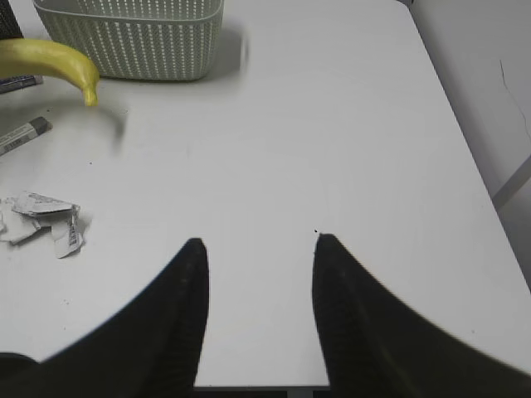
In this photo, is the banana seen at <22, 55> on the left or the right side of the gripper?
Left
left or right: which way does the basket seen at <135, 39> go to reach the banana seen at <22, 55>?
Left
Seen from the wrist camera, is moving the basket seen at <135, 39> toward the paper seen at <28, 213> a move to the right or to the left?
Left
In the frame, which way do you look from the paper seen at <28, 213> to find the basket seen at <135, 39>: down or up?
Up
